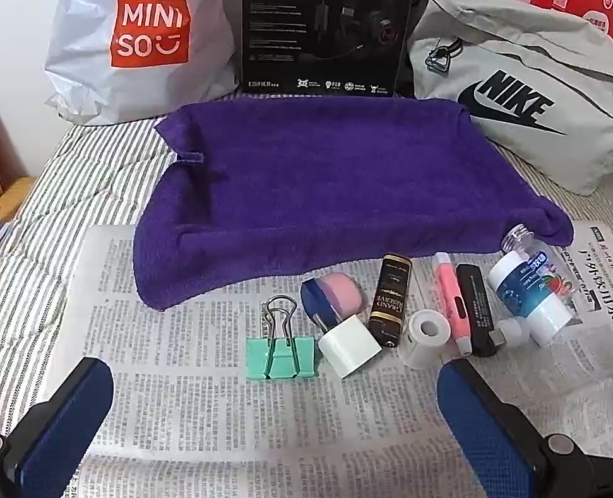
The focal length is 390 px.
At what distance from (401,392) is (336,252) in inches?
4.46

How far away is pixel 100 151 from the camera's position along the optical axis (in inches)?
15.11

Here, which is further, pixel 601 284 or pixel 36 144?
pixel 36 144

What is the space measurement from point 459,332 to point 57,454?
249 millimetres

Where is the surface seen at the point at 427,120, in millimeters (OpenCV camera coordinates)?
(150, -157, 442)

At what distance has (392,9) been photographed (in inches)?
16.17

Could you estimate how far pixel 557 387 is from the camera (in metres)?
0.229

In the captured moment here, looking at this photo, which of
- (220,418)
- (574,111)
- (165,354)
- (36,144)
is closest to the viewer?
(220,418)

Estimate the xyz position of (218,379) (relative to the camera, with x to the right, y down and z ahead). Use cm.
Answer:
(-5.5, 8.2, 23.0)

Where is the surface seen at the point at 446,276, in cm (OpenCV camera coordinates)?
(10.8, 2.1, 28.4)

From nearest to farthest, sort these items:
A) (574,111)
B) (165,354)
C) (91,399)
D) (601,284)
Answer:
(91,399) < (165,354) < (601,284) < (574,111)

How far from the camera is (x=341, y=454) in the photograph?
7.75 inches

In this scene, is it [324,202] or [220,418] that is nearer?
[220,418]

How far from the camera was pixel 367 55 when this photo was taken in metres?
0.459

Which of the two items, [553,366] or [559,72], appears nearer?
[553,366]

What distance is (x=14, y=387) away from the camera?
0.653ft

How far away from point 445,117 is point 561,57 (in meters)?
0.182

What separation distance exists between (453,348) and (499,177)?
0.691 ft

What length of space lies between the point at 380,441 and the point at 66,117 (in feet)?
1.611

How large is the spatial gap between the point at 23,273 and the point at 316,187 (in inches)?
10.85

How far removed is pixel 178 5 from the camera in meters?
0.313

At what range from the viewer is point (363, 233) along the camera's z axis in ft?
0.929

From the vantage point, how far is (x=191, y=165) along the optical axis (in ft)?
1.019
